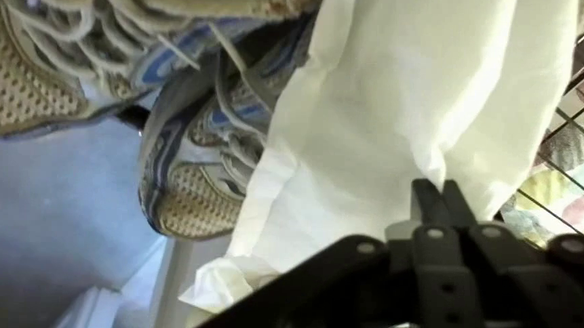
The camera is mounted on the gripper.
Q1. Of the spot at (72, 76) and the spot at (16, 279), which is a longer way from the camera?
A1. The spot at (16, 279).

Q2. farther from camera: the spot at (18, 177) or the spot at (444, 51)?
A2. The spot at (18, 177).

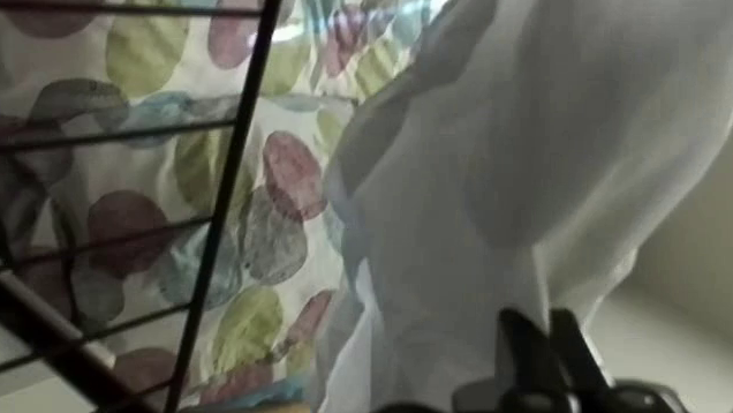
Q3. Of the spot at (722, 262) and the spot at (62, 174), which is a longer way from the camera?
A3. The spot at (722, 262).

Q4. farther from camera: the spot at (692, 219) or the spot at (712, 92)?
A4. The spot at (692, 219).

